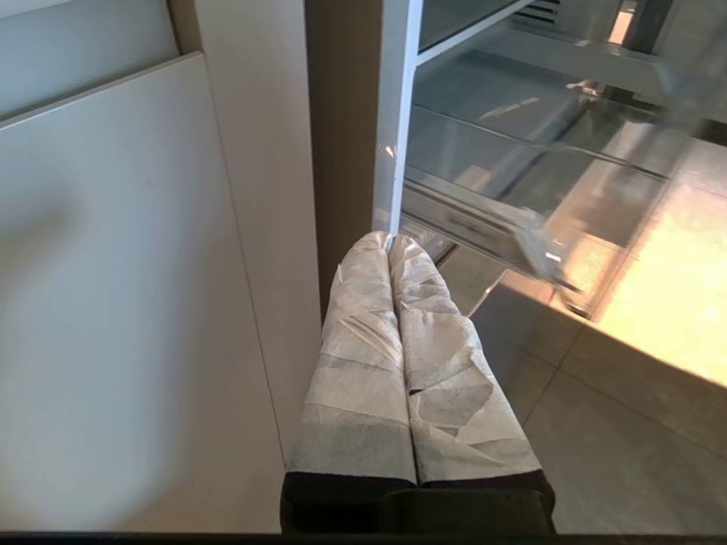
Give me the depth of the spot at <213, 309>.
Roughly 26.3 centimetres from the viewpoint.
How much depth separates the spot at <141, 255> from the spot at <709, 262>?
Looks like 127.0 centimetres.
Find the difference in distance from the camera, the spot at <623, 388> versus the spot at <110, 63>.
103.8 centimetres.
